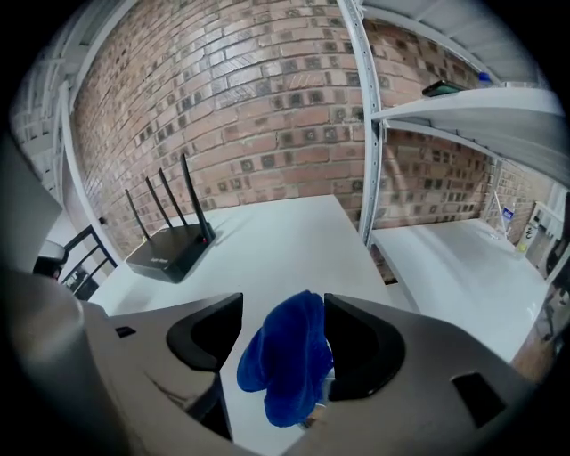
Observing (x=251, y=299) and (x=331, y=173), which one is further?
(x=331, y=173)

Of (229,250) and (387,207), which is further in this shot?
(387,207)

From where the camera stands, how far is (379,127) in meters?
0.293

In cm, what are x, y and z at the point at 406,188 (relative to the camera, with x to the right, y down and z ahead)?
(49.5, -15.8, 42.8)

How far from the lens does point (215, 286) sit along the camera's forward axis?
0.697 feet

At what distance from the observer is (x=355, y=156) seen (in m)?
0.402

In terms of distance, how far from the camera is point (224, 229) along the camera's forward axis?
15.37 inches

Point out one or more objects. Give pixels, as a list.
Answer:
- blue cloth [288,375]

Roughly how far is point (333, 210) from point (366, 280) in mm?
239

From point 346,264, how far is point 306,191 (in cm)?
34.3

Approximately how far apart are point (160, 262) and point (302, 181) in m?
0.478

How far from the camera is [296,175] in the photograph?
1.522 feet

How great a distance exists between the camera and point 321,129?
37.4 centimetres

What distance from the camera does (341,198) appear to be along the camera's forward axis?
488 mm

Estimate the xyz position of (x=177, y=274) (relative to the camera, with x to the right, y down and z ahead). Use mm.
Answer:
(-214, 95, 220)

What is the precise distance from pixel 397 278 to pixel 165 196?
40.58 inches

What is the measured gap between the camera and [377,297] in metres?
0.150

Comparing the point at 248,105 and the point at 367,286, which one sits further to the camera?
the point at 248,105
